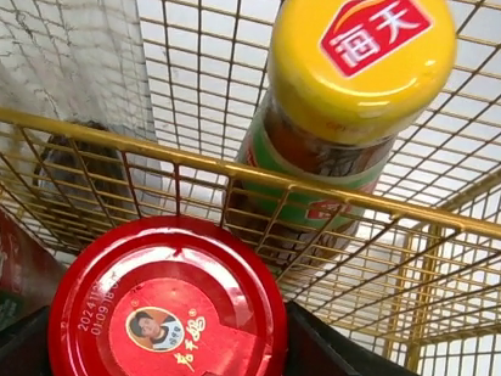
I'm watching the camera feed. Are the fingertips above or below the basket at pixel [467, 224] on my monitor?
Below.
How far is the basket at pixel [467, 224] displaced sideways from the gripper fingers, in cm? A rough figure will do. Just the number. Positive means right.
7
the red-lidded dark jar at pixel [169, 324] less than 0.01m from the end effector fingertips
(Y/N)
N.
